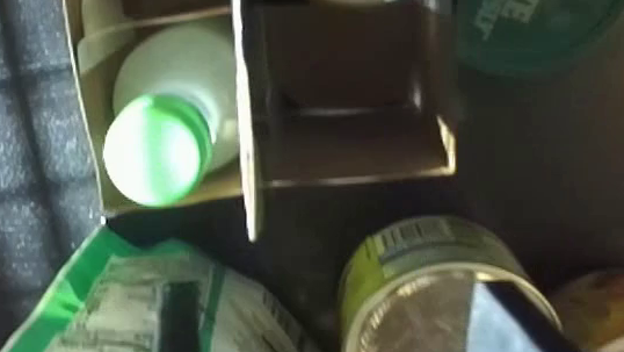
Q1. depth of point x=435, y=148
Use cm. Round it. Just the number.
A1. 34

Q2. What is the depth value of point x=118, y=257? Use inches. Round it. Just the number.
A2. 14

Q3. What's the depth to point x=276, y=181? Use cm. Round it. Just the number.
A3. 33

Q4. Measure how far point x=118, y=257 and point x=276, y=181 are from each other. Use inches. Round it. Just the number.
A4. 3

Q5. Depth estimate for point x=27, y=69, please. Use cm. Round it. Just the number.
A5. 36

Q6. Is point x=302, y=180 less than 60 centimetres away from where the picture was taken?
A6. yes

